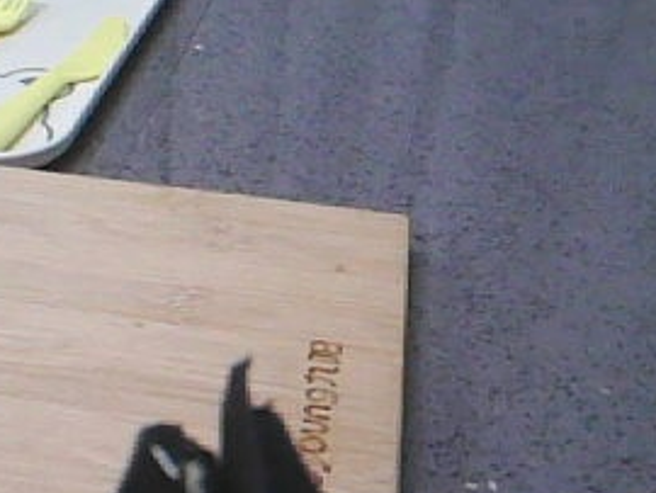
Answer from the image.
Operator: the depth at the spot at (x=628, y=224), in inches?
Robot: around 19.5 inches
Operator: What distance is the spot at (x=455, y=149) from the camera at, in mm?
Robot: around 538 millimeters
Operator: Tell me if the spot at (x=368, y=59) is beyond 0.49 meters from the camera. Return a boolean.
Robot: true
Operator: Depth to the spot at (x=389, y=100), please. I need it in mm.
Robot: around 574 millimeters
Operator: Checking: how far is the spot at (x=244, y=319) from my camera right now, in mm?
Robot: around 383 millimeters
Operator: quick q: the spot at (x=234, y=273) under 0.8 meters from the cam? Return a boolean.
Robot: true
